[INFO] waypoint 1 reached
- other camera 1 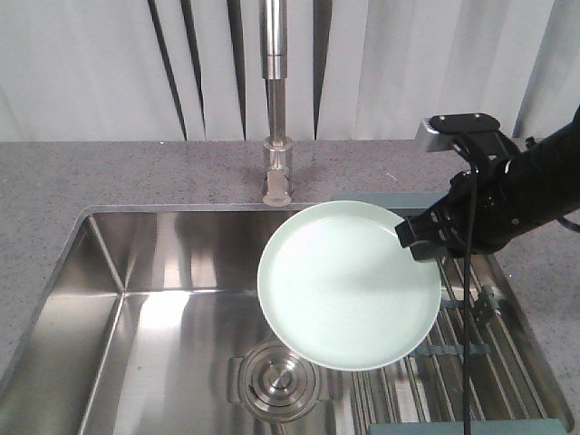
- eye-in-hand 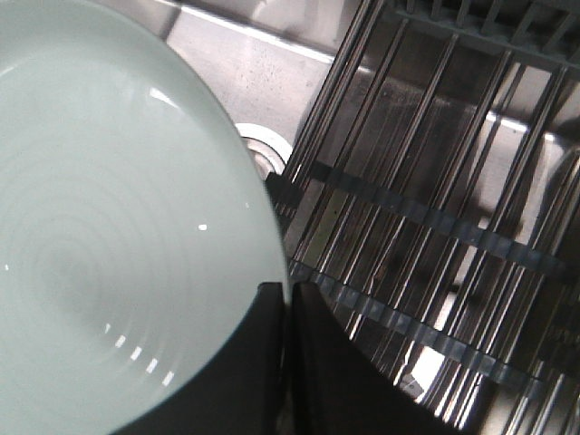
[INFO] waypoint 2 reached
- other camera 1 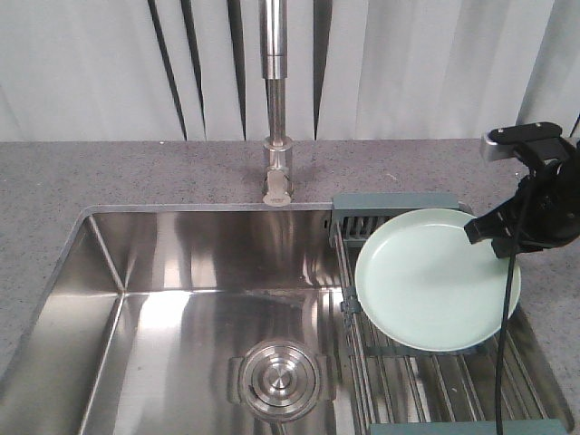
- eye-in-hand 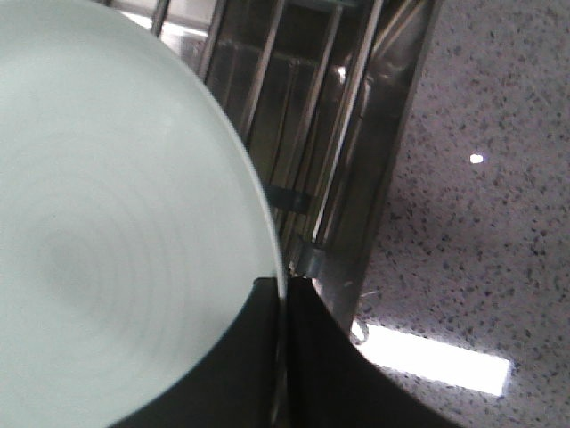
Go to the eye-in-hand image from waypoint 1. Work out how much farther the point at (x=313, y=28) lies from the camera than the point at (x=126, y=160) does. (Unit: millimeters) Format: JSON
{"estimate_mm": 305}
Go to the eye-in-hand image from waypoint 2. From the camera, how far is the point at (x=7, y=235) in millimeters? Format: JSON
{"estimate_mm": 162}
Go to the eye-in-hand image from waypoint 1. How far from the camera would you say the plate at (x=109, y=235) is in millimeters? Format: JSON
{"estimate_mm": 148}
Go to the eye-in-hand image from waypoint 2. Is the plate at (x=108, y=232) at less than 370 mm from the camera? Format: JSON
{"estimate": true}
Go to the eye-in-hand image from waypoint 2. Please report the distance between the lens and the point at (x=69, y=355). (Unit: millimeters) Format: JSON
{"estimate_mm": 157}
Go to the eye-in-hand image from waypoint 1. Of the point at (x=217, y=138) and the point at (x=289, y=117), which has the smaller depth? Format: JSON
{"estimate": "point at (x=217, y=138)"}
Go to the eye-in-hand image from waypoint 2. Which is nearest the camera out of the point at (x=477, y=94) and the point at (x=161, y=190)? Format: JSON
{"estimate": "point at (x=161, y=190)"}
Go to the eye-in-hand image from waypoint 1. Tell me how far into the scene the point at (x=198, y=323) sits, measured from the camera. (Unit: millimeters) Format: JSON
{"estimate_mm": 142}
